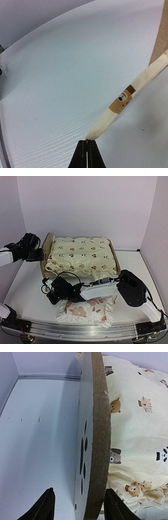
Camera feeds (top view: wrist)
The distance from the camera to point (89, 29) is 9.6 in.
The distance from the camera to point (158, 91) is 5.8 in.
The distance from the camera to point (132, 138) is 5.1 in.
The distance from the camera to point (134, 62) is 7.1 in.
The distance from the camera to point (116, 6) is 10.8 in.
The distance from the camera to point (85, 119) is 6.2 in.
